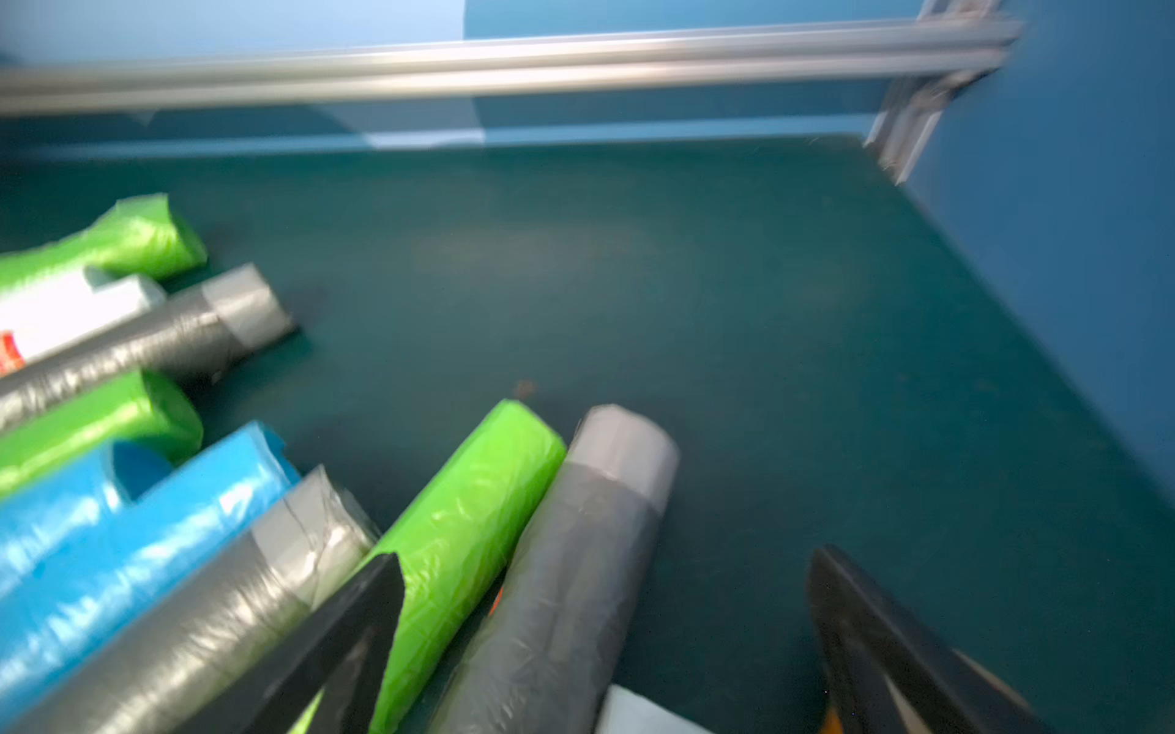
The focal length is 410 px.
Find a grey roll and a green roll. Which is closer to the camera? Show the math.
Grey roll: pixel (532, 676), depth ~ 12.6 cm
Green roll: pixel (136, 408), depth ~ 20.2 cm
Depths: 12.6 < 20.2
Closer: grey roll
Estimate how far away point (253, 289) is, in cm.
25.0
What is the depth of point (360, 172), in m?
0.429
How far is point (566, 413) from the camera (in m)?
0.236
